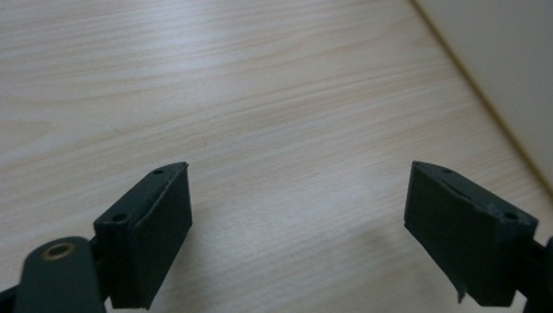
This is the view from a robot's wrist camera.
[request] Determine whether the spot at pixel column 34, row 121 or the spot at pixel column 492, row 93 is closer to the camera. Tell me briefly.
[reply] Closer: the spot at pixel column 34, row 121
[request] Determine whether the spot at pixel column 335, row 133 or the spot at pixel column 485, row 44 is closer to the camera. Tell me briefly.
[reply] Closer: the spot at pixel column 335, row 133
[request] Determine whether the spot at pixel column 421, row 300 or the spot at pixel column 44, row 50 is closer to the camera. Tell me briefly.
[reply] Closer: the spot at pixel column 421, row 300
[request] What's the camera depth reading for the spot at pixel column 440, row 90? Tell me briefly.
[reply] Looks like 15.7 cm.
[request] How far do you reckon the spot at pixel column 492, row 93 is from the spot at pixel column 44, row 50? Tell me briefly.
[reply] That's roughly 24.3 cm.
